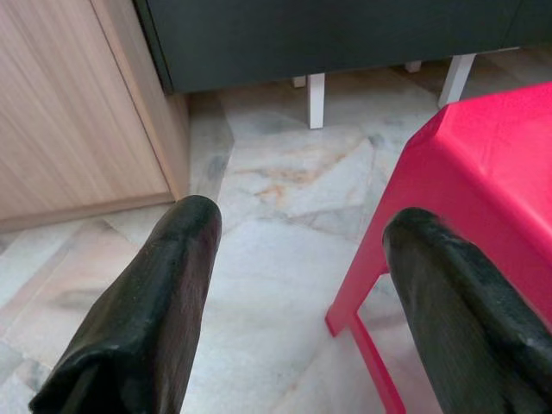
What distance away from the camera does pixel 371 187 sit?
2.837 ft

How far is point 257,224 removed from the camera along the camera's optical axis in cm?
80.0

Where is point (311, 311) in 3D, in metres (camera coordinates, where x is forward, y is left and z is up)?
(0.656, -0.060, -0.197)

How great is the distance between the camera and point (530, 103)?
0.948 feet

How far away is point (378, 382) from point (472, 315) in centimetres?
46.7

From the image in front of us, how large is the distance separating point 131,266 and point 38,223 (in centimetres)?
89.2

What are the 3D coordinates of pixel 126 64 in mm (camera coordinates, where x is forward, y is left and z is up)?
(537, 235, 217)

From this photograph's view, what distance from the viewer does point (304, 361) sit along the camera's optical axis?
59.6 centimetres

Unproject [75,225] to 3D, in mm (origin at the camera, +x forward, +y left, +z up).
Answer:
(823, 480, -46)

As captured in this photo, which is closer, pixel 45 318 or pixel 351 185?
pixel 45 318

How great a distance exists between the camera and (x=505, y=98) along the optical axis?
0.296 m

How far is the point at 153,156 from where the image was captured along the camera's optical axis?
0.674 m

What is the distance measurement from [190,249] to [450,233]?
0.194ft

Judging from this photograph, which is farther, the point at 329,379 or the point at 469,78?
the point at 469,78

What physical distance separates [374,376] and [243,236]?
404mm

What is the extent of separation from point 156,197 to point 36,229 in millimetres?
315

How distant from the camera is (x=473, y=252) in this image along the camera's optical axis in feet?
0.243

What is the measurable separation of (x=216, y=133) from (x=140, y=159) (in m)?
0.386

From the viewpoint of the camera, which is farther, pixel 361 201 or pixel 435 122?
pixel 361 201

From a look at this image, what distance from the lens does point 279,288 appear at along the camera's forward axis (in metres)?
0.691

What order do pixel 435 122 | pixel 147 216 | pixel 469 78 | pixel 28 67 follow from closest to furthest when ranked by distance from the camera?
pixel 435 122 → pixel 28 67 → pixel 147 216 → pixel 469 78

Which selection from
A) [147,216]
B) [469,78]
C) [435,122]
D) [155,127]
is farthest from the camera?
[469,78]

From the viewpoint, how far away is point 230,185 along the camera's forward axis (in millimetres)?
886
